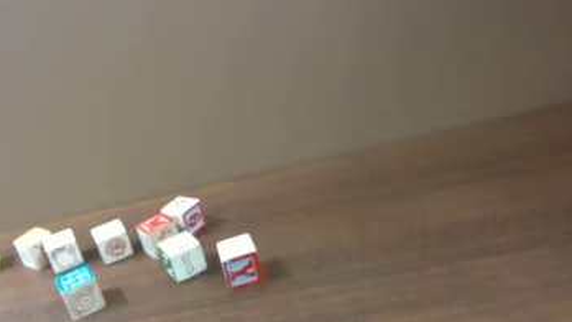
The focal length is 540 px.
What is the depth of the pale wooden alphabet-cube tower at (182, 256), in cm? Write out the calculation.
True size: about 3.7 cm
Edge pixels: (174, 237), (191, 276)
Size in pixels = sqrt((191 - 174)^2 + (276 - 237)^2) = 43 px
Distance = focal length * true size / size in pixels = 540 * 3.7 / 43 = 46.5 cm
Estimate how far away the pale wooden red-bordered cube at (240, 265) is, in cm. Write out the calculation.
True size: about 4.0 cm
Edge pixels: (233, 238), (247, 286)
Size in pixels = sqrt((247 - 233)^2 + (286 - 238)^2) = 50 px
Distance = focal length * true size / size in pixels = 540 * 4.0 / 50 = 43.2 cm
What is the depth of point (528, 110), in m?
0.616
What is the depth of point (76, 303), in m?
0.448
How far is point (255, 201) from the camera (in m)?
0.571
